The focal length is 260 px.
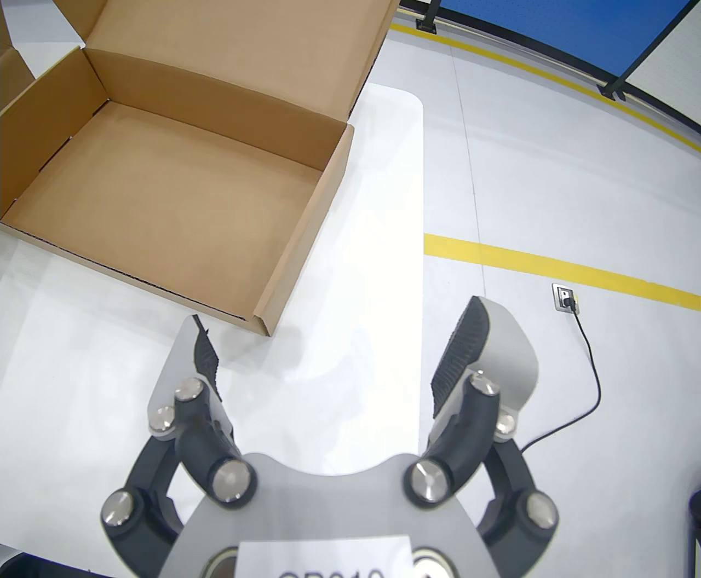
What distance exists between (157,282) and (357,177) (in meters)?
0.23

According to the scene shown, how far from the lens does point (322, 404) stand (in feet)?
0.69

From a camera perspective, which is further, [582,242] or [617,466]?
[582,242]

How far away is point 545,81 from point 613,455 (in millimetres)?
1960

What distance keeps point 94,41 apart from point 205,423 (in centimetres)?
42.1

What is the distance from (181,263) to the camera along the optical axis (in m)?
0.24

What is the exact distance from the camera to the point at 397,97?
1.250 ft

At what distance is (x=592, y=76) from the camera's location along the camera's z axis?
1.54m

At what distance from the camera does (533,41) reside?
1481mm

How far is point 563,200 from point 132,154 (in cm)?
146.8

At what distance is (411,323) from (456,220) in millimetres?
853

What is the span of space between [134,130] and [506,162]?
52.61 inches

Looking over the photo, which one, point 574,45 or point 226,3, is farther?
point 574,45

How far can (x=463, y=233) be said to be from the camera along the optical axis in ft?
3.14

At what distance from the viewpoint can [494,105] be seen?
1295 millimetres

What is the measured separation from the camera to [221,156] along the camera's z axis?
0.29 meters

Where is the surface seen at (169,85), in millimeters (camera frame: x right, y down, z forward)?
(-191, -213, 264)

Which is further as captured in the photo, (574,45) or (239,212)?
(574,45)

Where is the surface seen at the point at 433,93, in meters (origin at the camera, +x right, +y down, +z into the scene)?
(0.428, -0.943, 1.258)

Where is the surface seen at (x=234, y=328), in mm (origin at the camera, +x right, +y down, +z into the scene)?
(-97, 38, 224)

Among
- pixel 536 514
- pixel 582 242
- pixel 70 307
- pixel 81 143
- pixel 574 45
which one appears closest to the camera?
pixel 536 514

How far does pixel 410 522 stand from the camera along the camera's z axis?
1.98 inches

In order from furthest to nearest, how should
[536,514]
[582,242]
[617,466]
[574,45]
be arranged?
[574,45] > [582,242] > [617,466] > [536,514]
